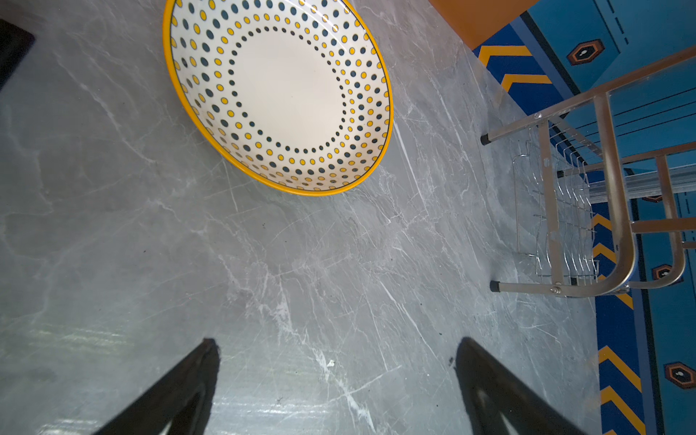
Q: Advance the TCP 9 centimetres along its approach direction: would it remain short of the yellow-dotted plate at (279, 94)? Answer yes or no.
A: Yes.
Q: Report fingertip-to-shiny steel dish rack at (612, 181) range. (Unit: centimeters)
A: 36.2
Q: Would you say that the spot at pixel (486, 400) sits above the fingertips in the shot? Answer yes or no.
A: No.
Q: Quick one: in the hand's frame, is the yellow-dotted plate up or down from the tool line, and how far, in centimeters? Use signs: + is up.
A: +7.8
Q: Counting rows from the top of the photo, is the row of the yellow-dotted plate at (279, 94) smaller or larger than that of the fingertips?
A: Smaller.
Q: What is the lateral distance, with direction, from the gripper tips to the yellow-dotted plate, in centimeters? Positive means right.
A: -5.6
